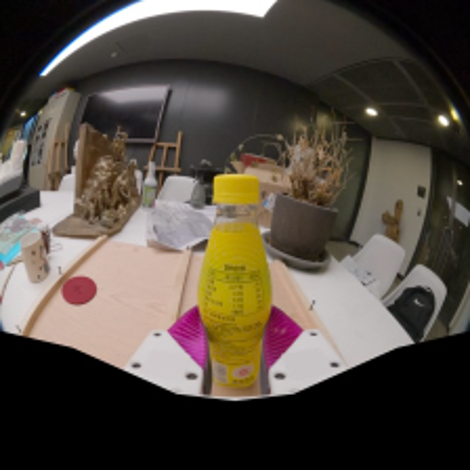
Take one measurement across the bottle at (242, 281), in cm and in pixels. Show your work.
True span ≈ 4.5 cm
Endpoints: (200, 281), (269, 281)
Span in the image = 269 − 200 = 69 px
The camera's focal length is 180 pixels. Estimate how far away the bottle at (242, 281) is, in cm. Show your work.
Distance from the camera = focal length × true span ÷ span in the image = 180 × 4.5 ÷ 69 = 11.7 cm
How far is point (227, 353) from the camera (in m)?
0.120
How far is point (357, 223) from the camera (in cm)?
352.0
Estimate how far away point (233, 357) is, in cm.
12.2
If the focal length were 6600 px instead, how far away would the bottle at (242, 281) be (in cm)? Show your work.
Distance from the camera = focal length × true span ÷ span in the image = 6600 × 4.5 ÷ 69 = 430.4 cm
